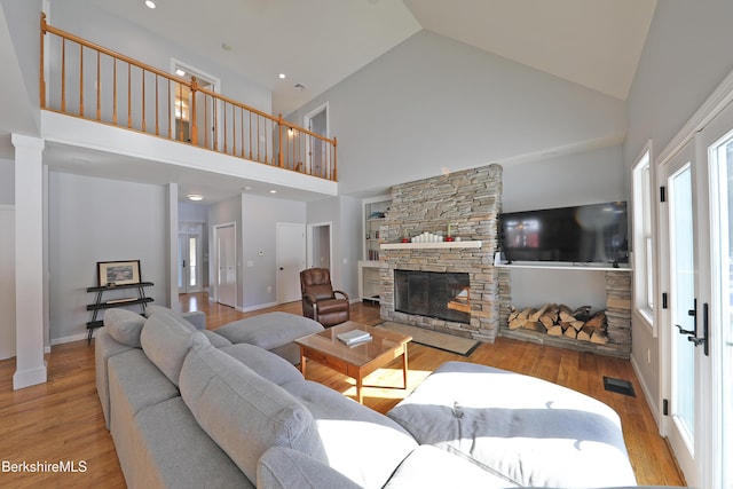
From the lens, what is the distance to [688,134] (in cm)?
143

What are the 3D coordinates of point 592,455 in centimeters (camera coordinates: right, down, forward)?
(98, 92, 118)

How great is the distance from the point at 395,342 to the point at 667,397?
1.92 metres

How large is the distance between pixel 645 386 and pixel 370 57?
6.15 m

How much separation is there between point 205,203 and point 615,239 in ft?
25.3

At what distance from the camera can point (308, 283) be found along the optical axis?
459cm

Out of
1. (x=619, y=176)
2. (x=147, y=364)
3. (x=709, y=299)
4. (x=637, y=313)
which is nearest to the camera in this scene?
(x=709, y=299)

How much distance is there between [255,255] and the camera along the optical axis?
5.77m

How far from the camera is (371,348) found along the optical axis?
238 cm

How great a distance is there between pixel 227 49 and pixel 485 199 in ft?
17.3

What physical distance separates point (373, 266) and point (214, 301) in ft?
13.4

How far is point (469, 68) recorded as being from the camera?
400 cm

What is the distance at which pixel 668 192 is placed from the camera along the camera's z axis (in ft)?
5.95

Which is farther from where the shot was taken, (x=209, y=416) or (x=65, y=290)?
(x=65, y=290)

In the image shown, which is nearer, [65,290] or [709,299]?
[709,299]

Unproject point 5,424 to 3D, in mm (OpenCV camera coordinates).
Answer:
(-2777, 1382, 2076)

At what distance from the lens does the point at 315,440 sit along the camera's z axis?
0.83 m

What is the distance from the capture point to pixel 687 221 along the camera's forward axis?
63.8 inches

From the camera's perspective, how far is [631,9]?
2.03 meters

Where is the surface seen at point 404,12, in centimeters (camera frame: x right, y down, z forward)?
(61, -371, 431)

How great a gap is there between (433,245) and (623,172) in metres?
2.39

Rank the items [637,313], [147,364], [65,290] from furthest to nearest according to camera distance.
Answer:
1. [65,290]
2. [637,313]
3. [147,364]

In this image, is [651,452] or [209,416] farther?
[651,452]
